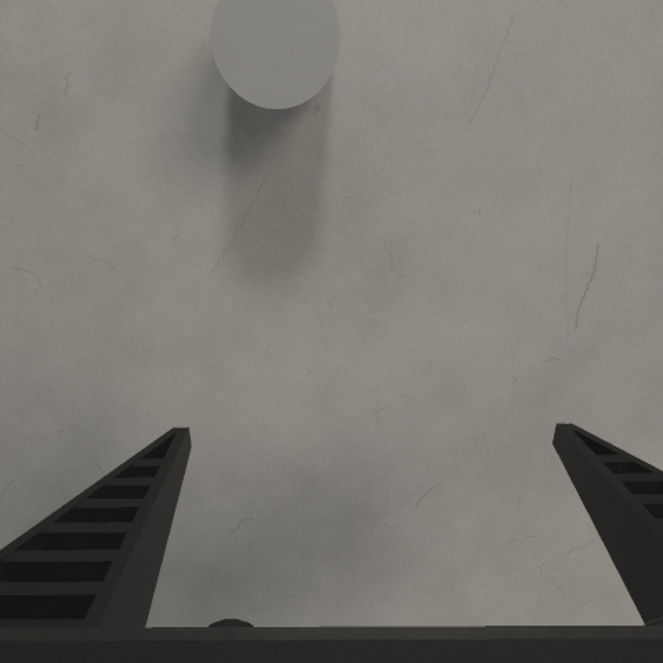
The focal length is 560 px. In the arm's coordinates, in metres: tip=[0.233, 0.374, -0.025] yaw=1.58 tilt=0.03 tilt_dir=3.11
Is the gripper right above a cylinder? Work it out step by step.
Cylinder: at (275, 49)
Spot straight below the gripper: (353, 329)
Error right in the picture ≈ -0.016 m
Error up in the picture ≈ 0.066 m
Picture right, in the arm's axes = (cos(yaw), sin(yaw)) = (cos(1.58), sin(1.58)) = (-0.009, 1.000)
Picture up, in the arm's axes = (-sin(yaw), cos(yaw)) = (-1.000, -0.009)
Move = error right × picture right + error up × picture up = -0.016 × (-0.009, 1.000) + 0.066 × (-1.000, -0.009) = (-0.066, -0.017) m
Target = tip + move = (0.233, 0.374) + (-0.066, -0.017) = (0.167, 0.357) m
Length of the move = √((-0.066)² + (-0.017)²) = 0.068 m
Lined up (within 0.02 m)? 0.068 ≥ 0.02, so no
